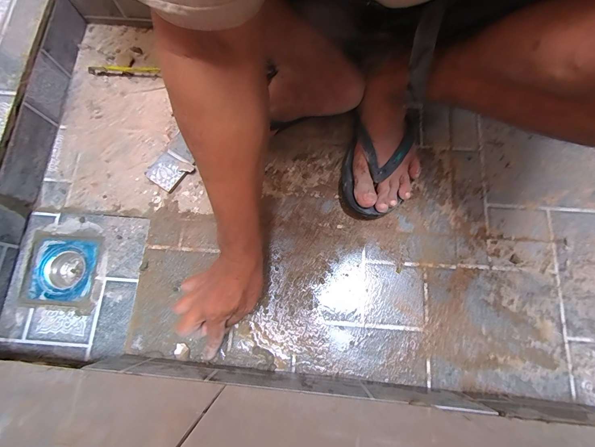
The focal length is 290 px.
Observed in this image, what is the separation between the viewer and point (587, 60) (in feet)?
0.711

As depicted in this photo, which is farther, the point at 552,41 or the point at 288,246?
the point at 288,246

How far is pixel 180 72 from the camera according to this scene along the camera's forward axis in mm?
261

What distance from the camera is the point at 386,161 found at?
451 millimetres

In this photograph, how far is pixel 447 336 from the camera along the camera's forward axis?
0.440 meters

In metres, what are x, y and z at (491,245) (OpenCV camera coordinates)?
(0.314, 0.036, 0.471)

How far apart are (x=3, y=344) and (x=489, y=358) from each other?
0.732 m

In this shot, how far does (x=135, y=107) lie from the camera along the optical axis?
1.744 feet

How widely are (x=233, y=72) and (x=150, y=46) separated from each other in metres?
0.407

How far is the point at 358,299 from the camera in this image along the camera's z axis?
455 mm

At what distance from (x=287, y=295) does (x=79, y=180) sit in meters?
0.409

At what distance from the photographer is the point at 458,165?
1.653 ft

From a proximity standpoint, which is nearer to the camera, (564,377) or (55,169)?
(564,377)

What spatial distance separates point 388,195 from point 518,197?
229mm

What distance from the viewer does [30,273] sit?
46.8cm

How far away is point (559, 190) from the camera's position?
48.7cm

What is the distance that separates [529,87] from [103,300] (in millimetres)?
604

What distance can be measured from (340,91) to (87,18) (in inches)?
20.22

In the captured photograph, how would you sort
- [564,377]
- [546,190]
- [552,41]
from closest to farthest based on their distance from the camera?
[552,41], [564,377], [546,190]

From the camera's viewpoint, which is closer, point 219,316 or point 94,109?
point 219,316

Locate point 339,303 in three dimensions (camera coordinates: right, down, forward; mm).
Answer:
(65, 124, 453)

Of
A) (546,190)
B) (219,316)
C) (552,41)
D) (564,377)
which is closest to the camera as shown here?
(552,41)

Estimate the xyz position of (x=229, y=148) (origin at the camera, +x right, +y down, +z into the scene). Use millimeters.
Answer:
(-72, -80, 311)
